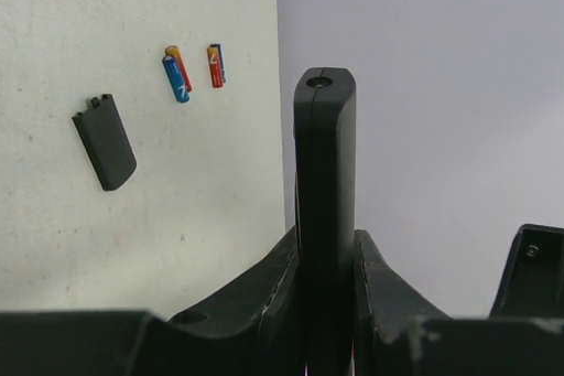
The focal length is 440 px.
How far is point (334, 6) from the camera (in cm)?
80.1
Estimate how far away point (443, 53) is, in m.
0.797
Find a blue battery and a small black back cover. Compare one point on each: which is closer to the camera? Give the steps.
Blue battery: at (170, 64), depth ~ 37.0 cm
Small black back cover: at (99, 125), depth ~ 27.5 cm
Depths: 27.5 < 37.0
Answer: small black back cover
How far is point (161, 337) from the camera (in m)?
0.040
